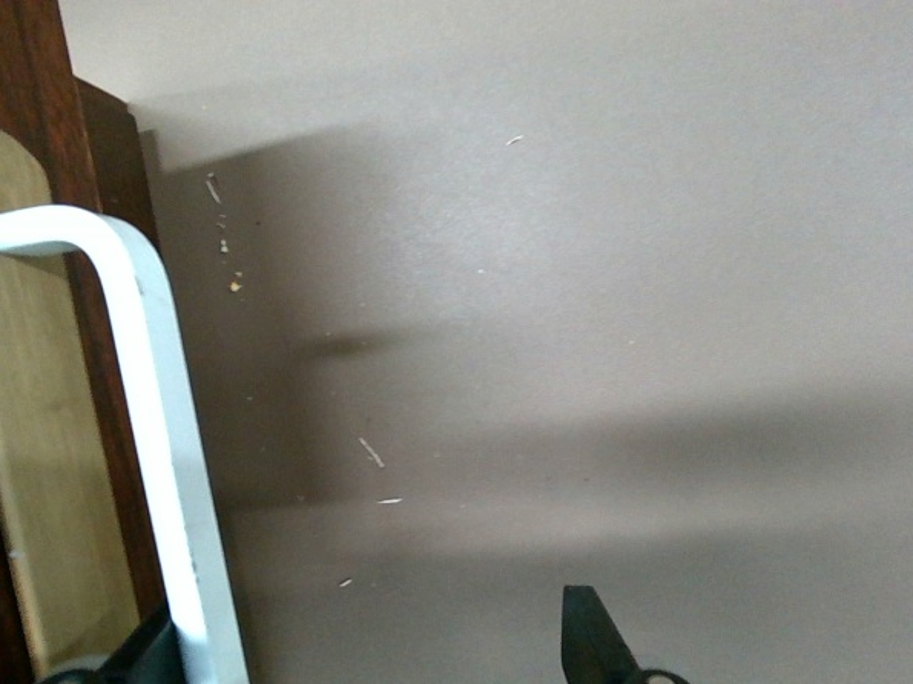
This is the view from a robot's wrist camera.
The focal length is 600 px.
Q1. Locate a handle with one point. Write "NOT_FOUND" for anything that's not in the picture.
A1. (163,462)

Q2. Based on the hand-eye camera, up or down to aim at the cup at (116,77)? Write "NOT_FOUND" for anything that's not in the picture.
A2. NOT_FOUND

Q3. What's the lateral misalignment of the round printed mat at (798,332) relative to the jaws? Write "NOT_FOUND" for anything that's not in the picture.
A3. NOT_FOUND

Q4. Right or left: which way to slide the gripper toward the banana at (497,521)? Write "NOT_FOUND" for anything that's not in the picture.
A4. NOT_FOUND

